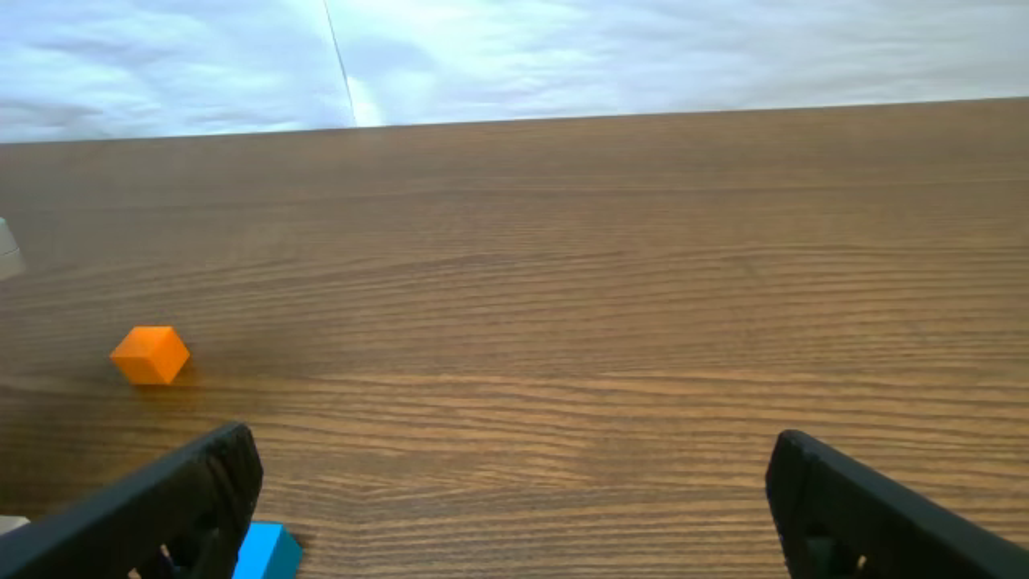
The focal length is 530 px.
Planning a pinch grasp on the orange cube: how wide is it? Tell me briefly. For the orange cube, the width is 4.0 cm.
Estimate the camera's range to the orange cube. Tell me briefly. The camera is separated from the orange cube by 32.2 cm.
